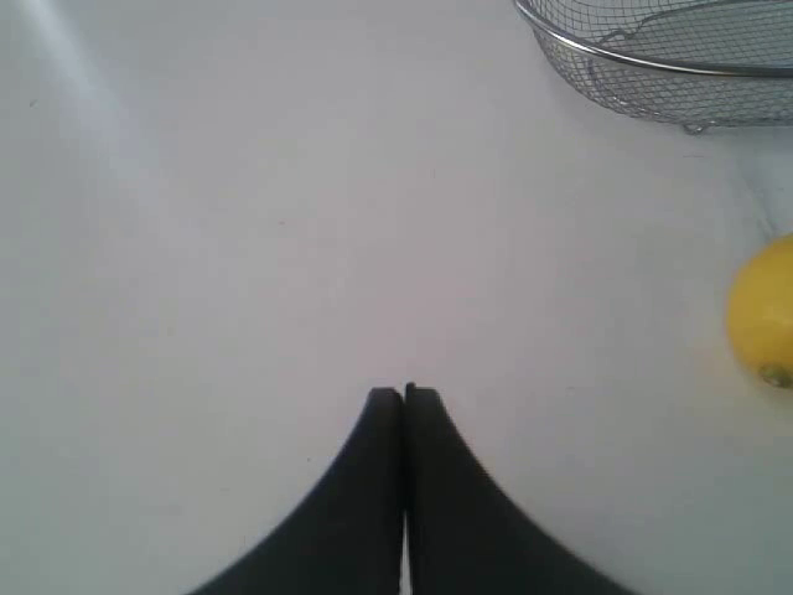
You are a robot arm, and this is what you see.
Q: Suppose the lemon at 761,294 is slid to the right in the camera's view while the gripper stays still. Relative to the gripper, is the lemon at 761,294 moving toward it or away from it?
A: away from it
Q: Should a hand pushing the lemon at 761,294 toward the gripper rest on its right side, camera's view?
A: yes
